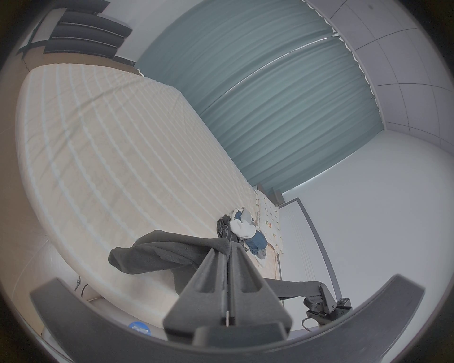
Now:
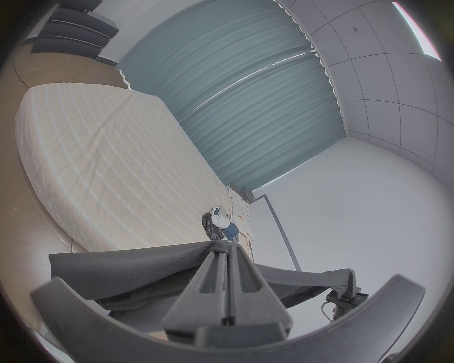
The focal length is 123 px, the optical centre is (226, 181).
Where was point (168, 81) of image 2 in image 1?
[186, 74]
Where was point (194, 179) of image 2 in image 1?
[211, 173]
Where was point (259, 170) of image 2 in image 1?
[290, 169]
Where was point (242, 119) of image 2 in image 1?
[269, 109]
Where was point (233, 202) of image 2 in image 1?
[260, 206]
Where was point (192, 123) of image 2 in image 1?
[214, 116]
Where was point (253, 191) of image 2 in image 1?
[283, 194]
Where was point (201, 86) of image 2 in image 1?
[222, 76]
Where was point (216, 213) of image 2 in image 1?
[237, 217]
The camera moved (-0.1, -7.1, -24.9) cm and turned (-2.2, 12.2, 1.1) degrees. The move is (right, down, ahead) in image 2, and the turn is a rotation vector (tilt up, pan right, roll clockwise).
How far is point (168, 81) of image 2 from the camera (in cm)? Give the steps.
Match in image 1: (186, 74)
Lens distortion: too large to triangulate
Depth by eye ≈ 137.4 cm
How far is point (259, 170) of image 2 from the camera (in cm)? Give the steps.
Match in image 1: (290, 169)
Lens distortion: too large to triangulate
Depth by eye ≈ 209.9 cm
